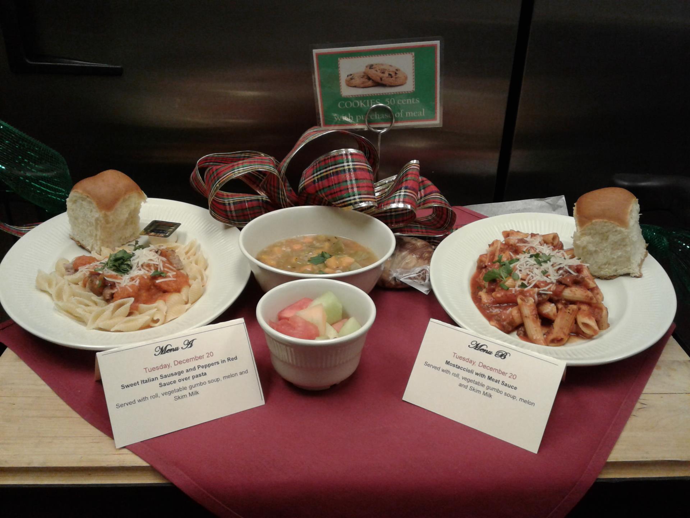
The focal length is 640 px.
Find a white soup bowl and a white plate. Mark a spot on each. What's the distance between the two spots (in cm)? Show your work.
White soup bowl: pixel (317, 226), depth ≈ 75.2 cm
White plate: pixel (621, 293), depth ≈ 67.6 cm
Offset in the image plane ≈ 33.3 cm
Depth offset = 75.2 − 67.6 = 7.6 cm
Distance = √(offset in the image plane² + depth offset²) = √(33.3² + 7.6²) = 34.2 cm
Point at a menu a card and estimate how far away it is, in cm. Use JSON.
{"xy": [179, 380], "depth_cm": 56.7}
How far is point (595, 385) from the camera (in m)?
0.604
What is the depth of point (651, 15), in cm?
78.7
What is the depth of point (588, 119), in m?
0.870
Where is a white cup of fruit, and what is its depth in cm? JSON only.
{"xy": [316, 330], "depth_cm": 56.0}
